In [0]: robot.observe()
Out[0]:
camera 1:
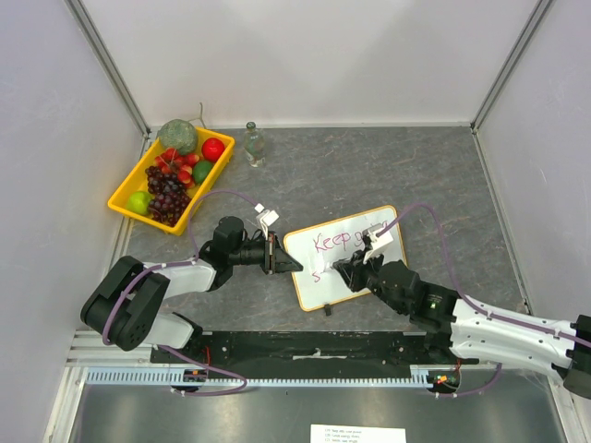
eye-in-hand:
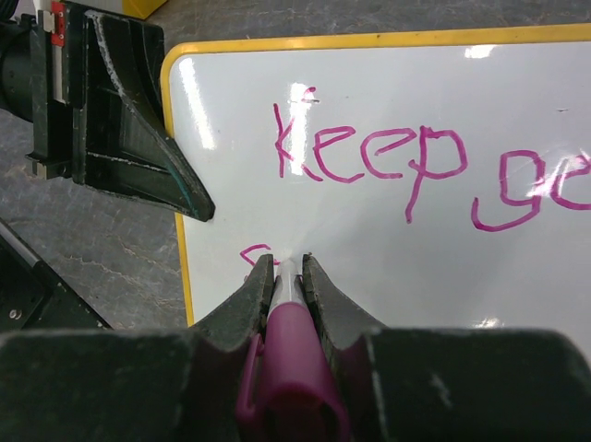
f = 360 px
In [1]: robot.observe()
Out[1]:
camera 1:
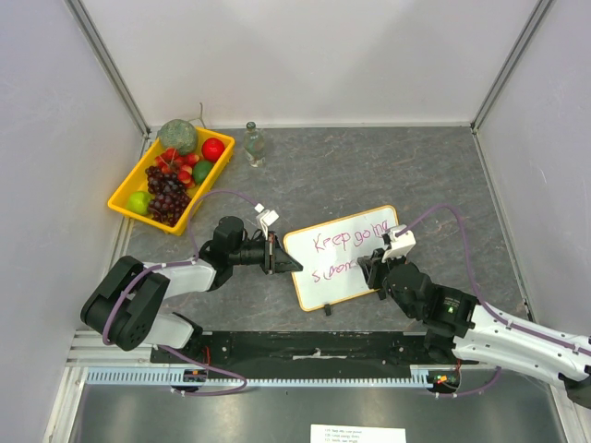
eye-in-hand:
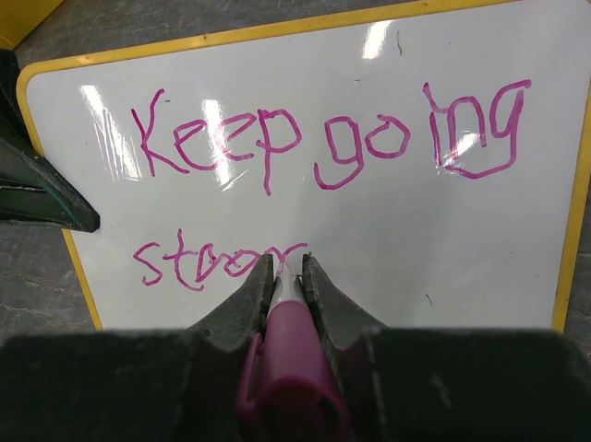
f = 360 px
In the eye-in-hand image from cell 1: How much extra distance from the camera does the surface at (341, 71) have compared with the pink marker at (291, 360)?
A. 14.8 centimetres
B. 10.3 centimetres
B. 10.3 centimetres
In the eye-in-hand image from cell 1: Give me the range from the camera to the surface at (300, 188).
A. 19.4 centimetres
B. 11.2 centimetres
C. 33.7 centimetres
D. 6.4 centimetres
A. 19.4 centimetres
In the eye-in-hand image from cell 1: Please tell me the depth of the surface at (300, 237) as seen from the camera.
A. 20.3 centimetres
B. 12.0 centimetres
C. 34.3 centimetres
A. 20.3 centimetres
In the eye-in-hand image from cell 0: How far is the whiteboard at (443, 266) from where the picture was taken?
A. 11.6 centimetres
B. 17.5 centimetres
B. 17.5 centimetres
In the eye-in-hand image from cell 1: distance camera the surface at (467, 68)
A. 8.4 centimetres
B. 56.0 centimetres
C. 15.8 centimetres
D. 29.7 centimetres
C. 15.8 centimetres
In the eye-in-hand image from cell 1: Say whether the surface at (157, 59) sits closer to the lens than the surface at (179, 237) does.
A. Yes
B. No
A. Yes
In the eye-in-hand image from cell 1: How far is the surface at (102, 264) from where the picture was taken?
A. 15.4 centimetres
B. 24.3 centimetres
B. 24.3 centimetres
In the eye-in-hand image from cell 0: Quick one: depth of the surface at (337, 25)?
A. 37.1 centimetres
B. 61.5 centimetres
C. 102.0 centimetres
A. 37.1 centimetres
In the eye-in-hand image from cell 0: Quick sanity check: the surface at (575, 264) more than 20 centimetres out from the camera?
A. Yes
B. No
B. No
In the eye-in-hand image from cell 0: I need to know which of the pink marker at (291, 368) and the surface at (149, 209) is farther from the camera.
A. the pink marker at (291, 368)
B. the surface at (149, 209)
B. the surface at (149, 209)
